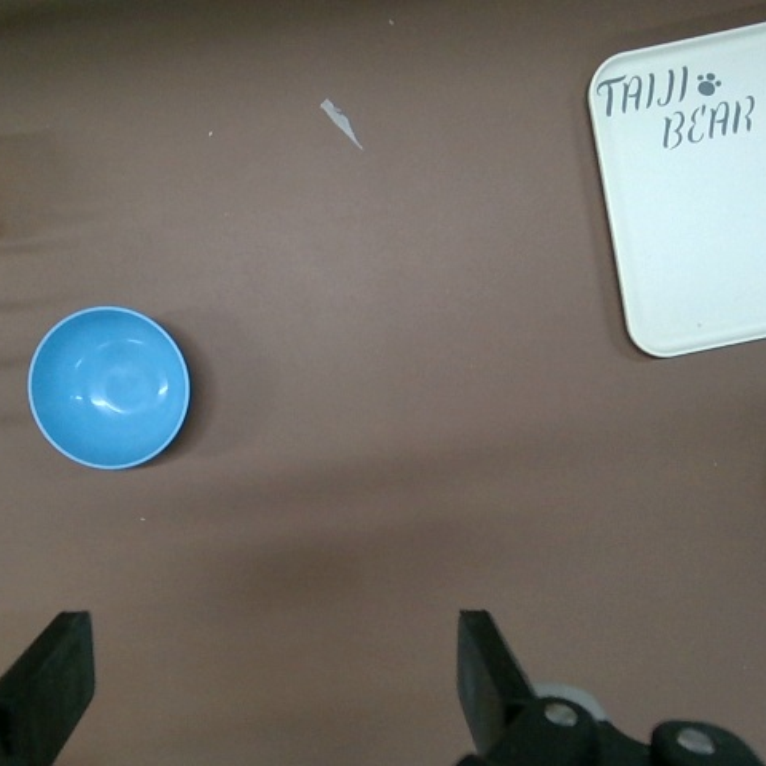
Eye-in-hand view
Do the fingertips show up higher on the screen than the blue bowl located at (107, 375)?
no
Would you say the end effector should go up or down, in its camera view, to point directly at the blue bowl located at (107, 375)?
up
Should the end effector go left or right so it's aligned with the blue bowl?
left
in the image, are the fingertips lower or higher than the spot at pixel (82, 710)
higher
